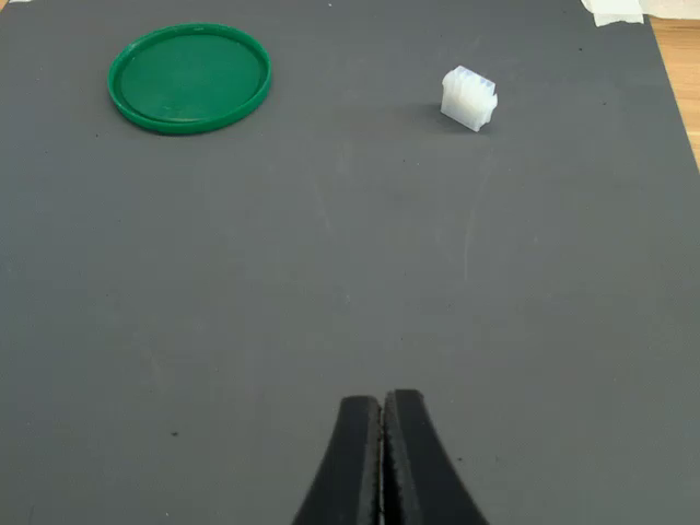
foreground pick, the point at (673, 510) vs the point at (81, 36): point at (673, 510)
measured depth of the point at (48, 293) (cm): 28.9
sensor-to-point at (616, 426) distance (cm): 25.3
